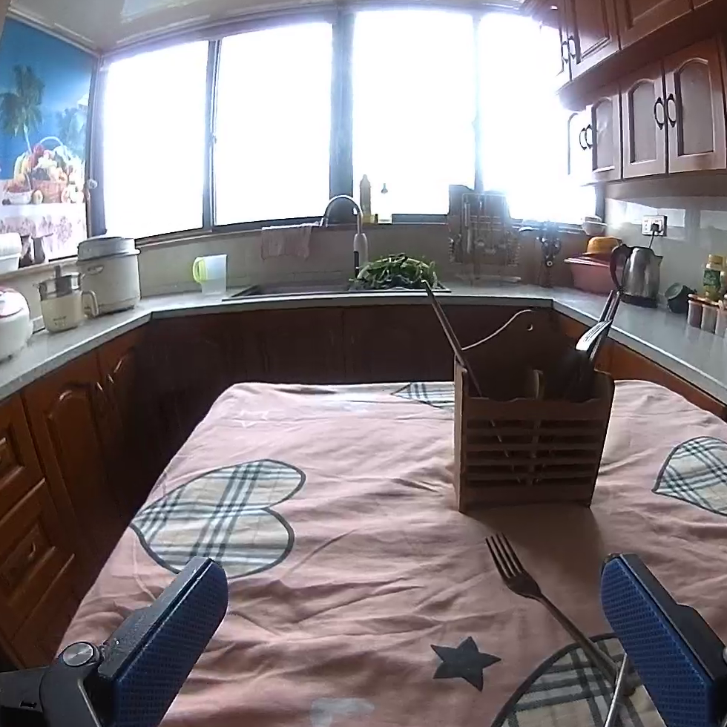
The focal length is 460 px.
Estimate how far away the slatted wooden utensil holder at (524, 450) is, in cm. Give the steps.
Actual span ≈ 15.8 cm
Opposite edges: (532, 502), (534, 345)
Span in the image = √((534 - 532)² + (502 - 345)²) = 157 px
Distance from the camera = focal length · actual span / span in the image = 460 · 15.8 / 157 = 46.3 cm
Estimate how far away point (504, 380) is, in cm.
45.1
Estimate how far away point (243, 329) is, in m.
1.469
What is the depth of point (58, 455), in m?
0.922
